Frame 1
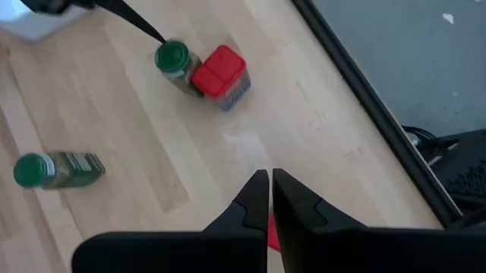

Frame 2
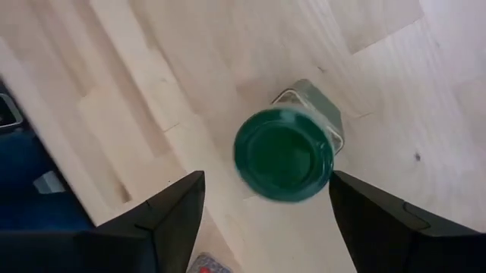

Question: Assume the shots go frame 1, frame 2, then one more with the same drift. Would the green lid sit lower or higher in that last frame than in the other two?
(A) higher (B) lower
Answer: (B)

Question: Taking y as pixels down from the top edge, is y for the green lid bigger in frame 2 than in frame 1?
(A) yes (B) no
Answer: (A)

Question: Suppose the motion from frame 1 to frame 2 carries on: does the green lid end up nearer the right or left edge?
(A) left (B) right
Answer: (B)

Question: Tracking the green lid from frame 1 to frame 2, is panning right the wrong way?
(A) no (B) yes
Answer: (A)

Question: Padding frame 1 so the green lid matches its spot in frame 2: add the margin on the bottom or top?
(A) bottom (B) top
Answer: (B)

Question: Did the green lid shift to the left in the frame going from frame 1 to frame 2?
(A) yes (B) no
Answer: (B)

